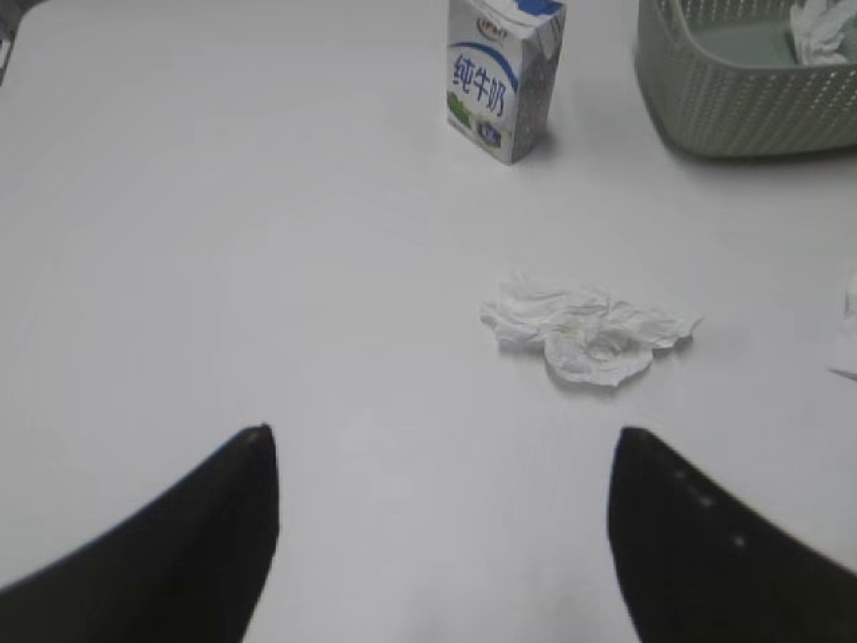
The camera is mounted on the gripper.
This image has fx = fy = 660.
Input: Suppose a sheet of paper hides the photo's right half. Would most of the paper at <596, 338> be hidden?
Output: yes
Input: To keep a napkin apart from the paper at <596, 338>, which side of the photo, left or right, should it be placed on?
Output: left
